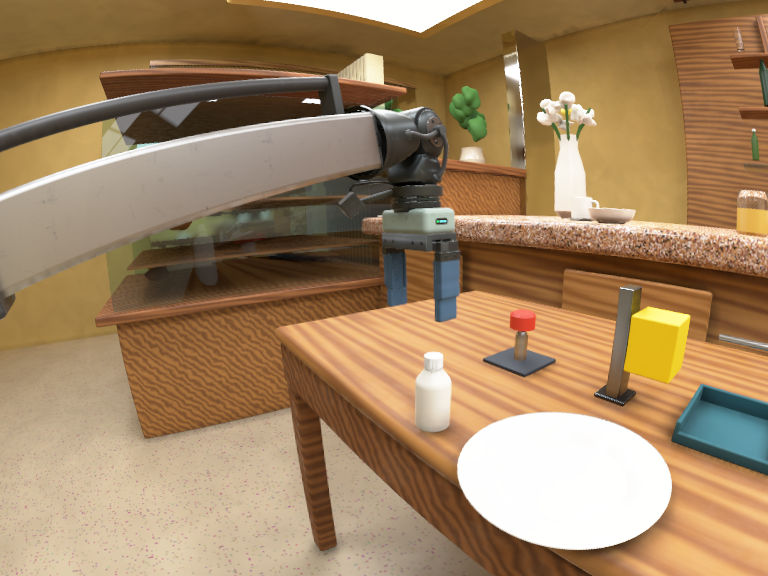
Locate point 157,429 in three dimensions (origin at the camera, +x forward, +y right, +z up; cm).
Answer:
(181.0, -128.1, -80.0)

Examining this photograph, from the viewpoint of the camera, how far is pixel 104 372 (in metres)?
2.63

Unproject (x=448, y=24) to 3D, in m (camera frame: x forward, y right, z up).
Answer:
(2.940, 0.597, 2.438)

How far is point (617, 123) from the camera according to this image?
3.44m

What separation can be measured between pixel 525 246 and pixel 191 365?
177.7cm

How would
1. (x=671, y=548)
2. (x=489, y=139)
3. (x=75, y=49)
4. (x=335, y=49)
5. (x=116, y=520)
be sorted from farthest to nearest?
(x=489, y=139), (x=335, y=49), (x=75, y=49), (x=116, y=520), (x=671, y=548)

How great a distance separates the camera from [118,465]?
4.928ft

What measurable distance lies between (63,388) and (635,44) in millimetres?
6393

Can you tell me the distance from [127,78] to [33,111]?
3.09 meters

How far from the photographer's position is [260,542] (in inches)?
46.05

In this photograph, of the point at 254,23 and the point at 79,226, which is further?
the point at 254,23

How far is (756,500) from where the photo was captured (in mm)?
241

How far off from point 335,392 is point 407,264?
4.601 feet

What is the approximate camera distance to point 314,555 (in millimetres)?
1127

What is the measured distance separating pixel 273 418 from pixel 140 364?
32.81 inches

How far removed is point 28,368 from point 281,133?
4121mm

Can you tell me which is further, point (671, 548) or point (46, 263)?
point (671, 548)

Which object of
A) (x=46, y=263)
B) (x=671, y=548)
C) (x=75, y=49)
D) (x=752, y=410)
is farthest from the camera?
(x=75, y=49)

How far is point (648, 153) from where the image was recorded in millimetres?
3215

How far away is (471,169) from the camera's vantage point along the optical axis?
8.757ft

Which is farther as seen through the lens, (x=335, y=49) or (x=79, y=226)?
(x=335, y=49)

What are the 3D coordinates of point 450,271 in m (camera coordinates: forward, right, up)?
(0.443, 0.078, 0.019)

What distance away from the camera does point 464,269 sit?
5.874 feet
